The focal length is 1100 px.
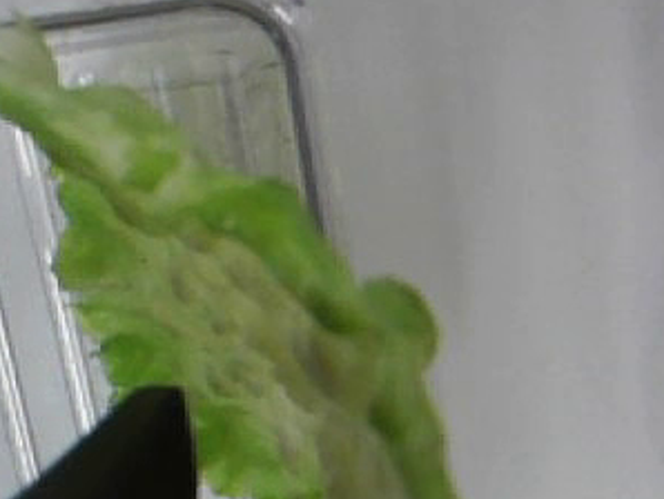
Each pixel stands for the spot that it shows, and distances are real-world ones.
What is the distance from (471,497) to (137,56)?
91mm

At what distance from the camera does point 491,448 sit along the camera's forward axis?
0.185 meters

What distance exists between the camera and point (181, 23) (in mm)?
168

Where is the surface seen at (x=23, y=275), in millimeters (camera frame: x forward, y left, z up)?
(181, 49, -4)

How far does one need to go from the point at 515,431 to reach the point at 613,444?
0.017 metres

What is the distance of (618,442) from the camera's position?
184 millimetres

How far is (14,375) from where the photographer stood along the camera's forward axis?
18.6 centimetres

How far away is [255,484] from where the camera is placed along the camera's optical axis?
0.182 m

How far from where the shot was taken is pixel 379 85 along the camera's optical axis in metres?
0.170

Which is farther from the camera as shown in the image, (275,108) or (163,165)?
(275,108)

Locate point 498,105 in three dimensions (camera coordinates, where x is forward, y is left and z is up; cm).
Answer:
(17.0, -2.6, 2.3)

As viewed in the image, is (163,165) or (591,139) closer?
(163,165)

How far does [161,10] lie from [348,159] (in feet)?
0.119

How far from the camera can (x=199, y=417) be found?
17.6 centimetres

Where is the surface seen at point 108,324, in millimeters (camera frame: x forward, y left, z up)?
(174, 34, -11)

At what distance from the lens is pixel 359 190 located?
175 millimetres

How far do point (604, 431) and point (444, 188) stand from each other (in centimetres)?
5.0

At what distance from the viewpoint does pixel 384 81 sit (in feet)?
0.557

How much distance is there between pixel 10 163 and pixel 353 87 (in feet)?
0.179

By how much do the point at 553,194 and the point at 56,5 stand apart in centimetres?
8.2
